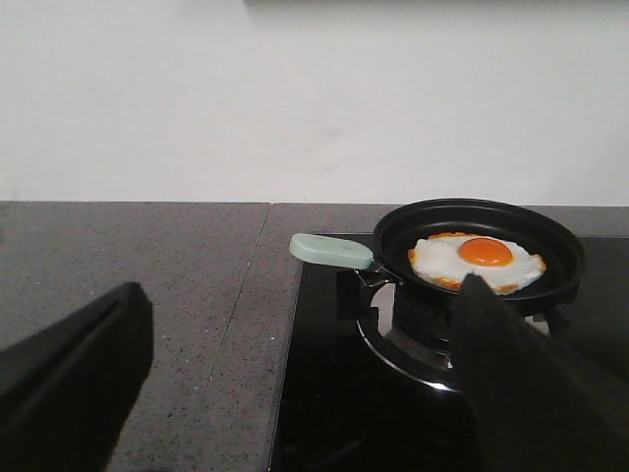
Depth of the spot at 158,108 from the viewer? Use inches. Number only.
25.1
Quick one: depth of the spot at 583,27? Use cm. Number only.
56.8
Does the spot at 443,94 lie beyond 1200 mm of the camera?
No.
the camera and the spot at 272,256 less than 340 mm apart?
No.
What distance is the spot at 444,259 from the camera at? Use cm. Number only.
40.0
